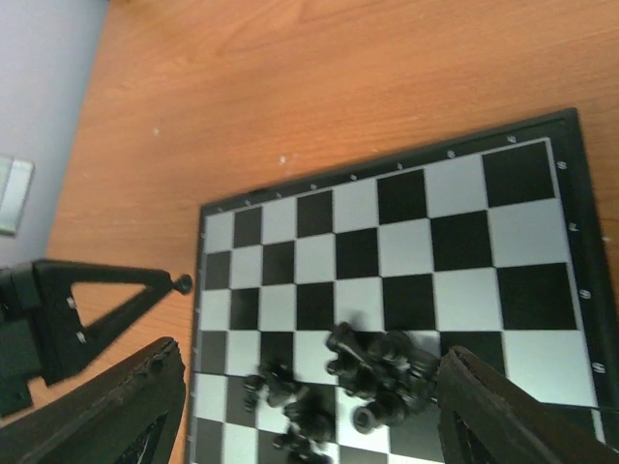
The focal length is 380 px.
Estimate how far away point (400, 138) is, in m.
0.26
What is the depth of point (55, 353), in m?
0.20
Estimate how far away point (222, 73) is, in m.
0.39
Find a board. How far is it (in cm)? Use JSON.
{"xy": [462, 241], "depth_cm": 20.5}
